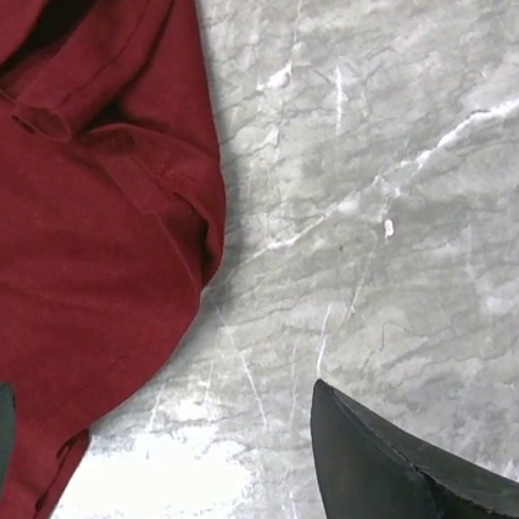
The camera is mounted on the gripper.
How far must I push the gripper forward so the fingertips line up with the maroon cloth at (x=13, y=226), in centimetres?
14.7
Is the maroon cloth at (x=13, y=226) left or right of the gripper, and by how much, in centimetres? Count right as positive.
-8.3
